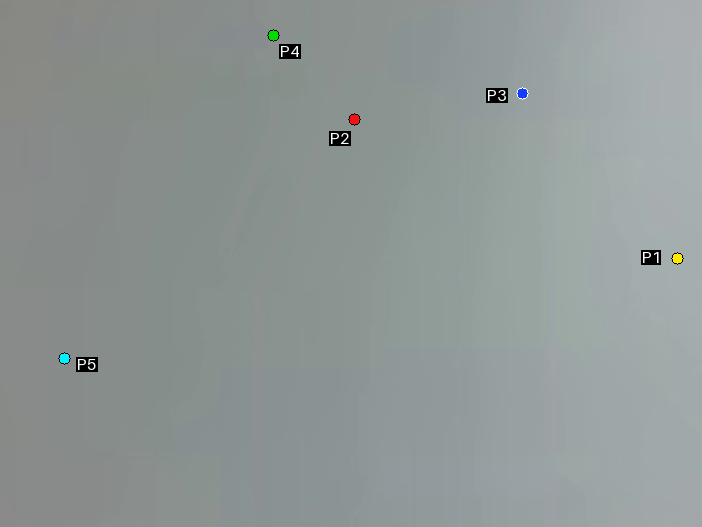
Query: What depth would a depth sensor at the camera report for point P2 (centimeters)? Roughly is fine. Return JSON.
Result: {"estimate_cm": 45}
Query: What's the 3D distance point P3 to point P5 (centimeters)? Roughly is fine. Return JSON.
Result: {"estimate_cm": 16}
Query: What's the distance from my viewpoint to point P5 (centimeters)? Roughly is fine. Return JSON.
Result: {"estimate_cm": 40}
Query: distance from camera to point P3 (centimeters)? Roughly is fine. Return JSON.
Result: {"estimate_cm": 46}
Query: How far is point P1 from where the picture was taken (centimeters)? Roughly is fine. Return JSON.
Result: {"estimate_cm": 43}
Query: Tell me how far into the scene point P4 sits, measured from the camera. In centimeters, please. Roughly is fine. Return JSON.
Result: {"estimate_cm": 47}
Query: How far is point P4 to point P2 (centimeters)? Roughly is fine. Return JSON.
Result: {"estimate_cm": 4}
